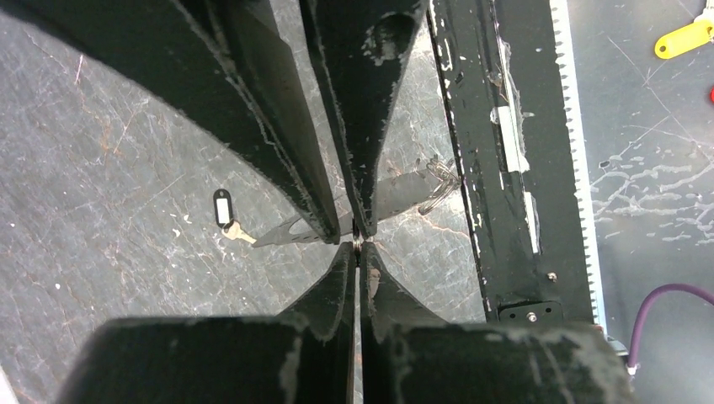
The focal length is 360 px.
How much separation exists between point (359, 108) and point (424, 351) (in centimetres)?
5.2

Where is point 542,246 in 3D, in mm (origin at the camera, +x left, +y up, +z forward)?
(-201, -48, 404)

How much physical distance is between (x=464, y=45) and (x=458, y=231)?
199 millimetres

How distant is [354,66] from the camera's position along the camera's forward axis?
0.206 ft

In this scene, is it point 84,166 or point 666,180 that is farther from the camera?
point 84,166

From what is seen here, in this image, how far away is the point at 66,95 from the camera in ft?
1.414

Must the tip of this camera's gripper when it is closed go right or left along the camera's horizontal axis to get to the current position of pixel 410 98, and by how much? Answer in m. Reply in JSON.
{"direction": "right", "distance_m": 0.053}

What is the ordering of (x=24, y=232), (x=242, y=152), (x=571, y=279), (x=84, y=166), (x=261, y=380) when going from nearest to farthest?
(x=261, y=380)
(x=242, y=152)
(x=571, y=279)
(x=84, y=166)
(x=24, y=232)

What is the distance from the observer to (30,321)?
0.513 meters

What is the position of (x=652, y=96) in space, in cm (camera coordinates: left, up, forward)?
(-28.8, 10.6, 35.9)

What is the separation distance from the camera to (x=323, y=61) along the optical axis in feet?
0.200

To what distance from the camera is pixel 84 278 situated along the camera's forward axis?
0.487 m

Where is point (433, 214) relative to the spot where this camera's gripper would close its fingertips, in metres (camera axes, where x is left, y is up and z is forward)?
(-0.082, 0.006, 0.266)

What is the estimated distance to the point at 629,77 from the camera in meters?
0.358

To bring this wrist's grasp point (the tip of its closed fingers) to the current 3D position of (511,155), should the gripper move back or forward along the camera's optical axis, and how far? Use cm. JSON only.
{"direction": "forward", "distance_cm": 23.9}

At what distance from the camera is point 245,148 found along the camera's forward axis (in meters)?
0.078

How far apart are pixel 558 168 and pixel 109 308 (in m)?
0.594

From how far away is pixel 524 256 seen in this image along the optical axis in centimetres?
40.9

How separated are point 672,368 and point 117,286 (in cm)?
69.7

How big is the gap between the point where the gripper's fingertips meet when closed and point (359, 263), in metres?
0.024

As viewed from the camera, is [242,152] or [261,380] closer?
[261,380]

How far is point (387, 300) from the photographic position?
8.8 centimetres

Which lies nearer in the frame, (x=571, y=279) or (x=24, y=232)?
(x=571, y=279)

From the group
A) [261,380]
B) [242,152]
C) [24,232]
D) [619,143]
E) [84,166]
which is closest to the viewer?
[261,380]

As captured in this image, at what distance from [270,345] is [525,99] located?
1.319 feet

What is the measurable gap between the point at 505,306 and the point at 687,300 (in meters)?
0.196

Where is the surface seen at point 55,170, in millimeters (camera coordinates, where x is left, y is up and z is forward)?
(389, 41, 455)
